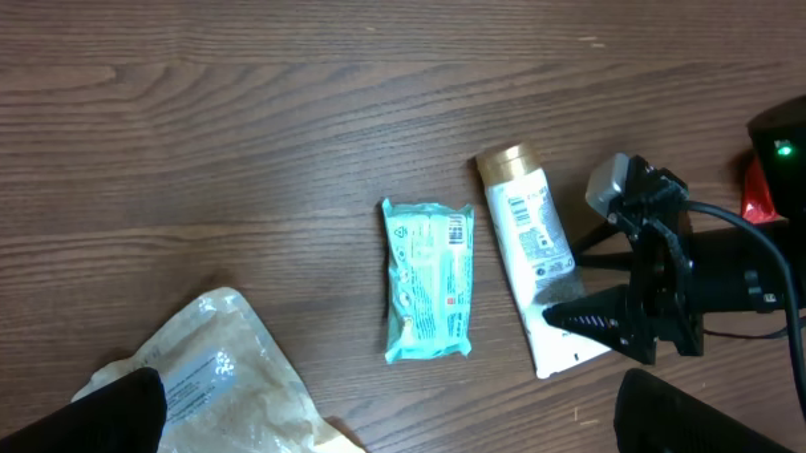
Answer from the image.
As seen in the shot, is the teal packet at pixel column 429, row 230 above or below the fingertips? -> Above
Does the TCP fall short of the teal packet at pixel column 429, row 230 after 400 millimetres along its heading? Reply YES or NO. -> NO
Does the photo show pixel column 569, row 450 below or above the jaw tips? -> Below
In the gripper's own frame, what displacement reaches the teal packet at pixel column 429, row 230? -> Right 37 millimetres; down 74 millimetres; forward 245 millimetres
